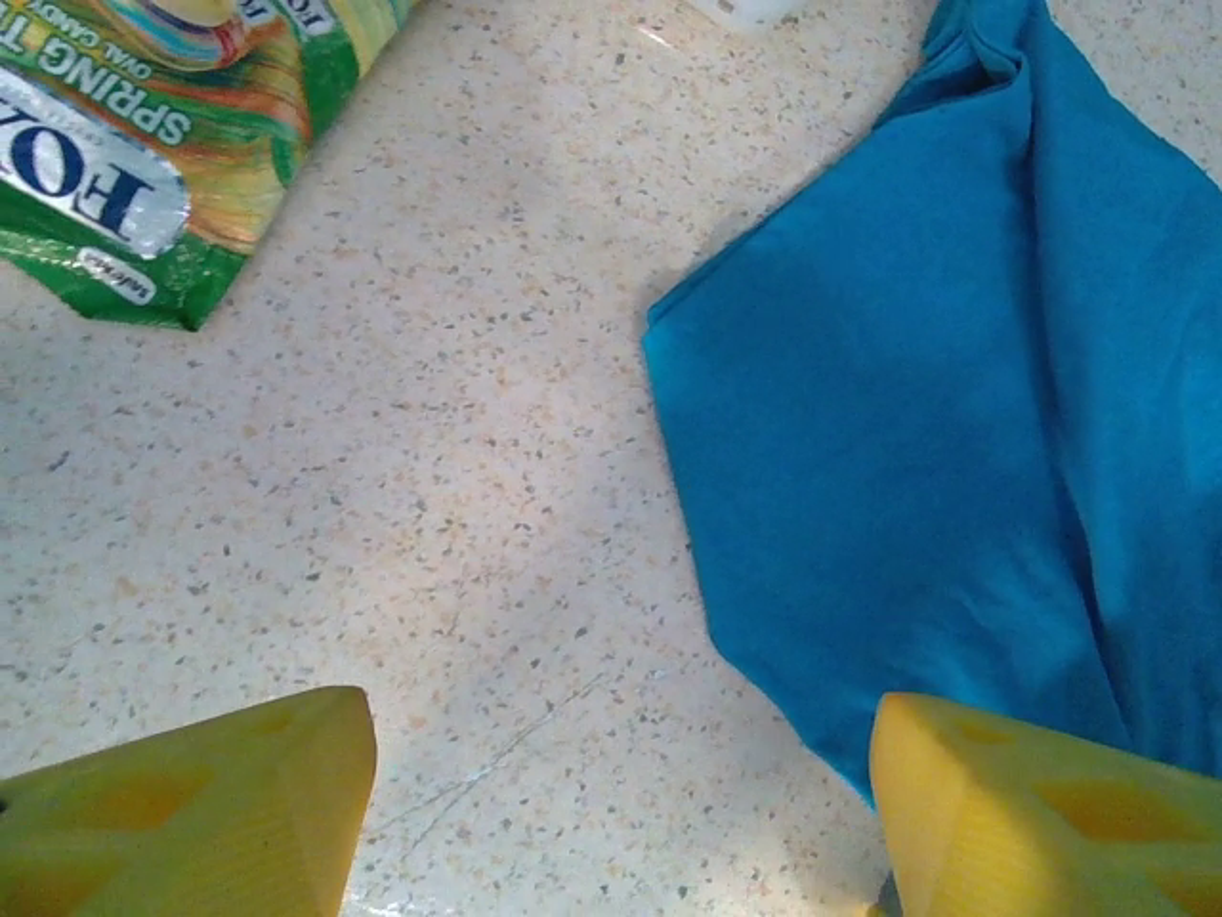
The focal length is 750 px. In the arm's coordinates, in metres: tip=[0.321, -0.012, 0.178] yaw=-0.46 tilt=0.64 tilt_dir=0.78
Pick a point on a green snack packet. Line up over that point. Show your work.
Green snack packet: at (134, 134)
Going straight down, the gripper lands at: (511, 617)
Error right in the picture ≈ -0.120 m
Error up in the picture ≈ 0.149 m
Picture right, in the arm's axes = (cos(yaw), sin(yaw)) = (cos(-0.46), sin(-0.46)) = (0.896, -0.444)
Picture up, in the arm's axes = (-sin(yaw), cos(yaw)) = (0.444, 0.896)
Move = error right × picture right + error up × picture up = -0.120 × (0.896, -0.444) + 0.149 × (0.444, 0.896) = (-0.041, 0.187) m
Goal = tip + move = (0.321, -0.012) + (-0.041, 0.187) = (0.280, 0.175) m
Length of the move = √((-0.041)² + 0.187²) = 0.191 m
Already lined up (within 0.02 m)? 0.191 ≥ 0.02, so no
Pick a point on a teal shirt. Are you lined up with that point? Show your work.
Teal shirt: at (955, 383)
Going straight down, the gripper lands at: (511, 617)
Error right in the picture ≈ 0.174 m
Error up in the picture ≈ 0.090 m
Picture right, in the arm's axes = (cos(yaw), sin(yaw)) = (cos(-0.46), sin(-0.46)) = (0.896, -0.444)
Picture up, in the arm's axes = (-sin(yaw), cos(yaw)) = (0.444, 0.896)
Move = error right × picture right + error up × picture up = 0.174 × (0.896, -0.444) + 0.090 × (0.444, 0.896) = (0.196, 0.003) m
Goal = tip + move = (0.321, -0.012) + (0.196, 0.003) = (0.517, -0.009) m
Length of the move = √(0.196² + 0.003²) = 0.196 m
Lined up (within 0.02 m)? 0.196 ≥ 0.02, so no
